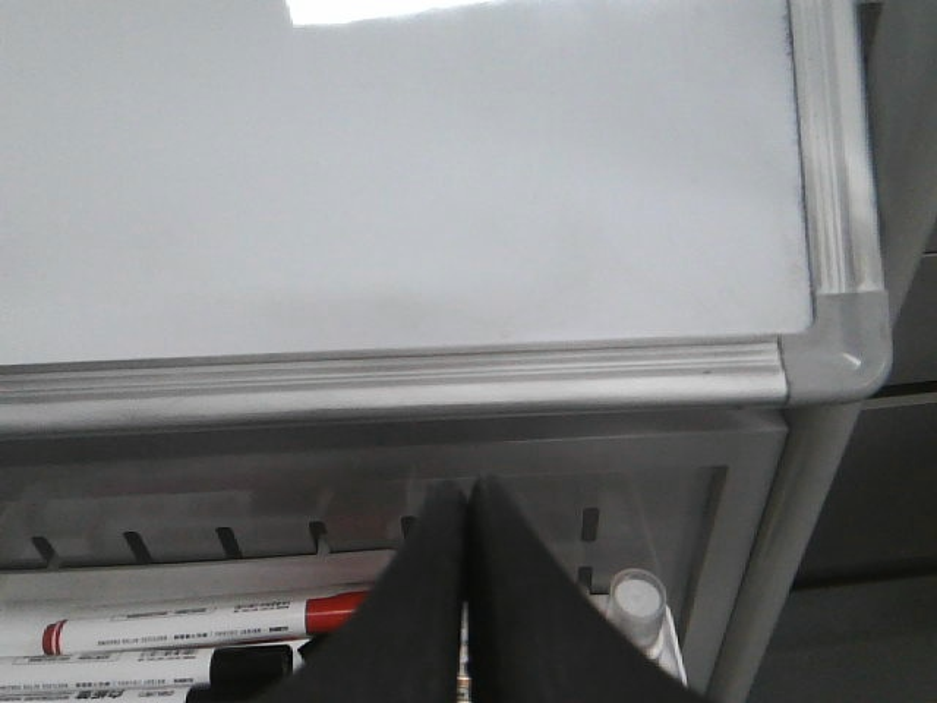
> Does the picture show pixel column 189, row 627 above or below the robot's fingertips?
below
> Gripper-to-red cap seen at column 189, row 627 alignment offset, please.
4.8 inches left, 6.2 inches down
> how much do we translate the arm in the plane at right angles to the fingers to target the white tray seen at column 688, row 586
3.8 inches right, 5.7 inches down
